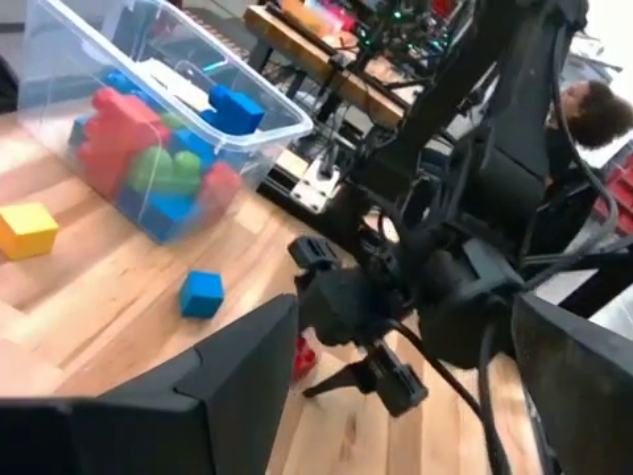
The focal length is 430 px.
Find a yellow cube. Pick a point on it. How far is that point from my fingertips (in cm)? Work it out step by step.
Where the fingertips would meet: at (410, 315), depth ≈ 11.0 cm
Yellow cube: at (23, 235), depth ≈ 32.1 cm
Forward = object depth - fingertip depth = 32.1 - 11.0 = 21.1 cm
Right of the fingertips ≈ -27.4 cm
Down from the fingertips ≈ -2.3 cm
Total distance = √(forward² + right² + down²) = √(21.1² + (-27.4)² + (-2.3)²) = 34.7 cm
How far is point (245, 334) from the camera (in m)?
0.081
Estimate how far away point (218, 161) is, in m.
0.384
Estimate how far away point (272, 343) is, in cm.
8.4
